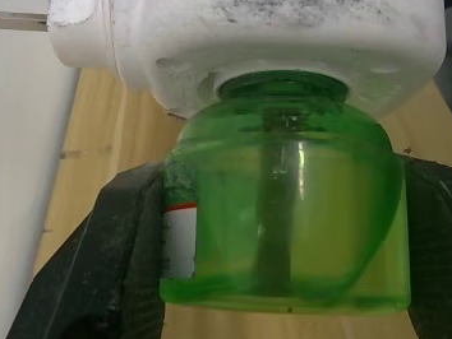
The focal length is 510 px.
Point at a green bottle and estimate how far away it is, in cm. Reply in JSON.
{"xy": [284, 180], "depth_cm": 7.2}
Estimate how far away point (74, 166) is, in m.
0.384
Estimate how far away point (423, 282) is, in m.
0.078
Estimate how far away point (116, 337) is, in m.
0.060
